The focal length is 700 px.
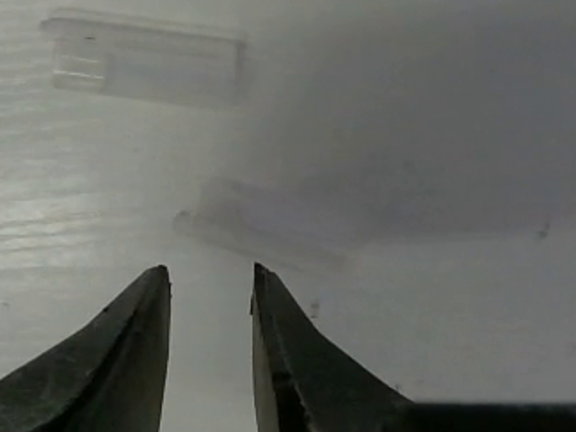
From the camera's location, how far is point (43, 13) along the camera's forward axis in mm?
148

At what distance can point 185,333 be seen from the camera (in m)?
0.183

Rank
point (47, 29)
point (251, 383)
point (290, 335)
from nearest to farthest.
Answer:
point (290, 335), point (47, 29), point (251, 383)

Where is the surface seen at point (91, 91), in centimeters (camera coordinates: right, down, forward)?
(-4.5, -2.8, 15.5)

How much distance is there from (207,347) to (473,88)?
93 mm

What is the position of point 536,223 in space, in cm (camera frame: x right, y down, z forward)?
(6.2, 0.2, 18.0)

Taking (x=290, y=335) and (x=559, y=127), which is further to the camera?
(x=559, y=127)

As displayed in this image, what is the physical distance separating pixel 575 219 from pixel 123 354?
127mm

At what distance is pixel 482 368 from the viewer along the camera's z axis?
196 mm

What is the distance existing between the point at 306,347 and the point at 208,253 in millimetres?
77

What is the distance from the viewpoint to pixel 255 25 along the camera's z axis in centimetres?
15.4

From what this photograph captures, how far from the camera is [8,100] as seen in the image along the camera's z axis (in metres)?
0.155

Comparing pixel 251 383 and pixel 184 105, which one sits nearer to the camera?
pixel 184 105

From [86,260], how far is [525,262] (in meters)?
0.112

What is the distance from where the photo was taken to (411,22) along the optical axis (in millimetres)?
157

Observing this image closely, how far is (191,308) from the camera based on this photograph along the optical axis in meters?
0.180

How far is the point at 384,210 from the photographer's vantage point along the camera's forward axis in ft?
0.572

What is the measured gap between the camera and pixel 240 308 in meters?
0.181

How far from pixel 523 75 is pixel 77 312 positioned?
0.123 metres

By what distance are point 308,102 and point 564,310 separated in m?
0.090

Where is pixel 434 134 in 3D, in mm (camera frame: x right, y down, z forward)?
(34, -19, 168)

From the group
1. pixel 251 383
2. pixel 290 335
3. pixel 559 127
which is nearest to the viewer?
pixel 290 335
